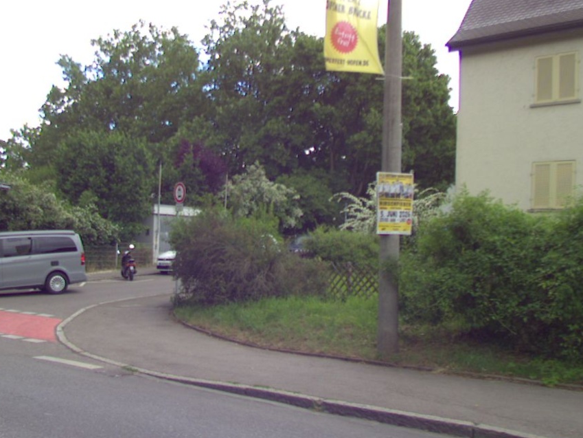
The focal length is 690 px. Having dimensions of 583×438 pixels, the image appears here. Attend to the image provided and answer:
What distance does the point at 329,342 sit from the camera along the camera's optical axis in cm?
1079

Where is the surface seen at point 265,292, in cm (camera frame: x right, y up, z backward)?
(-56, -146, -1400)

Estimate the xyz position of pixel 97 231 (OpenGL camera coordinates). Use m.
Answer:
(-8.18, -0.50, -28.09)

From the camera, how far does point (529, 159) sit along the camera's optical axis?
67.7 ft

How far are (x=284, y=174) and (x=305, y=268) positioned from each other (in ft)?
116

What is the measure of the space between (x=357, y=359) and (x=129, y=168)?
23.2 meters

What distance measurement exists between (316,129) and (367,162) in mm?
6730

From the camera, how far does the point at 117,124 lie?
6687cm

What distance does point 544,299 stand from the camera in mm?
9131

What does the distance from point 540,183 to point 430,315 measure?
38.4 feet

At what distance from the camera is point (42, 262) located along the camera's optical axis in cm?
2014

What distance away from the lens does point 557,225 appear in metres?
9.67

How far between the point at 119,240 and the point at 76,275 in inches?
362

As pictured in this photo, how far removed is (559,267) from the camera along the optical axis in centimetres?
896

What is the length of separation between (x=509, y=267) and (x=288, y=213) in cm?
3184

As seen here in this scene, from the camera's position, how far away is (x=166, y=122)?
63704 mm

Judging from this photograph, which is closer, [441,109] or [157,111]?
[441,109]

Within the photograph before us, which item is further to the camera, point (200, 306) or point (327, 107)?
point (327, 107)

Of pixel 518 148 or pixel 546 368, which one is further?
pixel 518 148

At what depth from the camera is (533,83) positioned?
20.7 meters

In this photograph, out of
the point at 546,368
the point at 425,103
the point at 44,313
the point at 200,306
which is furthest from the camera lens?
the point at 425,103

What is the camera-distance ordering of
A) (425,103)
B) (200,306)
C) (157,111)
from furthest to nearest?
(157,111)
(425,103)
(200,306)

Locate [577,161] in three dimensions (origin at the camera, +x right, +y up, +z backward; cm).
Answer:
(761, 148, -1995)
